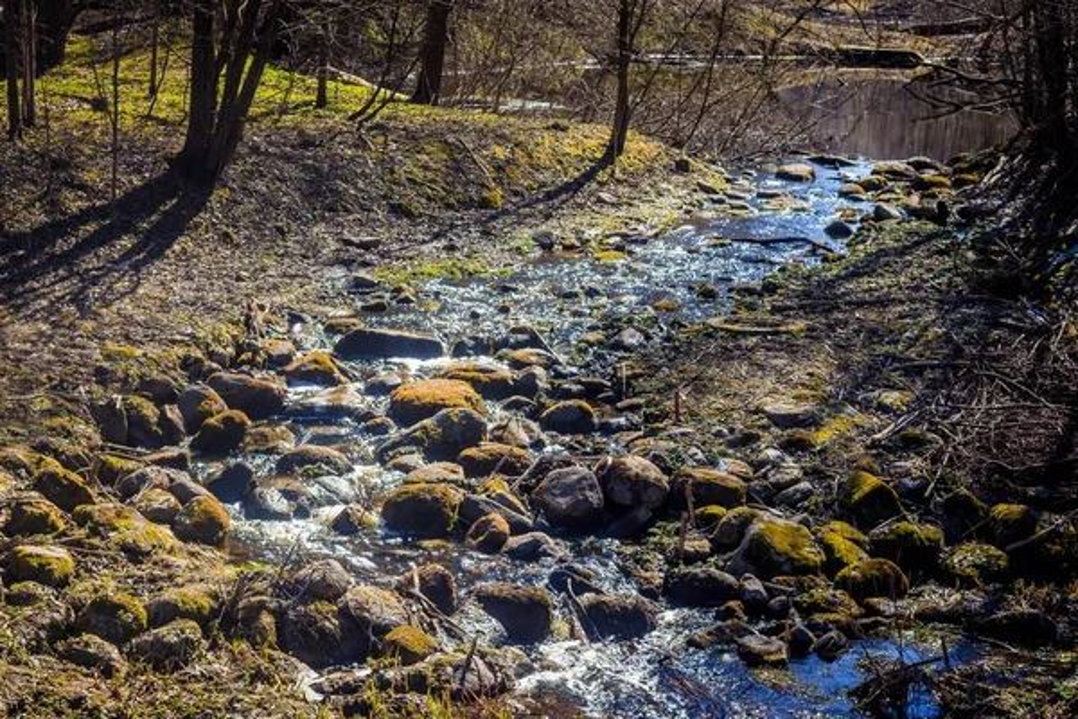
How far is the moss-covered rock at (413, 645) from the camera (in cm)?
616.0
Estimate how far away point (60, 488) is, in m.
7.14
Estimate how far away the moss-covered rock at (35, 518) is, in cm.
660.5
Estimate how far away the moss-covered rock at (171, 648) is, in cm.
580.1
